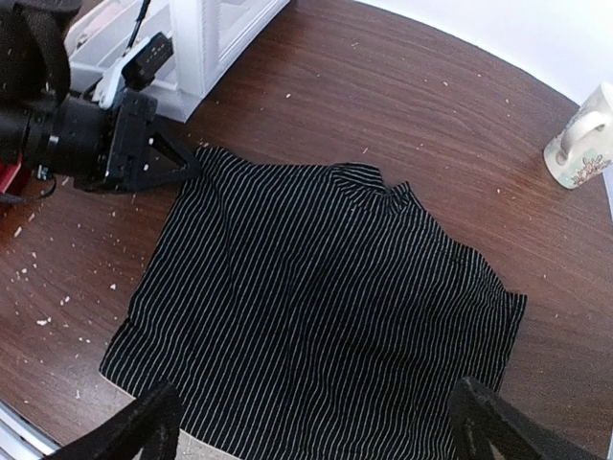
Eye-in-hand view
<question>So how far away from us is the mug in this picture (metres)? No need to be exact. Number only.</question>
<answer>0.30</answer>
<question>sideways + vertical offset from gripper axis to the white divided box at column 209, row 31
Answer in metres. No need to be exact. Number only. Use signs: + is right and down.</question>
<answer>-0.08, -0.14</answer>
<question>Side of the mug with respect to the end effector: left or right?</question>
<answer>right</answer>
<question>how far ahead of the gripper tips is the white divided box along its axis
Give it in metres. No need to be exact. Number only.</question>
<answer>0.19</answer>
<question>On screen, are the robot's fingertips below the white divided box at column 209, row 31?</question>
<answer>yes</answer>
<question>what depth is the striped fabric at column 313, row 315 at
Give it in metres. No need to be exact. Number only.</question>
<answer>0.25</answer>
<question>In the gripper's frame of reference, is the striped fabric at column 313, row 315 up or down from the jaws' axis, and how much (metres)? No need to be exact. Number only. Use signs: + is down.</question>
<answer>0.08</answer>
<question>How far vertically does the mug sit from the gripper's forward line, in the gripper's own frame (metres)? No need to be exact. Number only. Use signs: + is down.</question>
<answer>-0.05</answer>
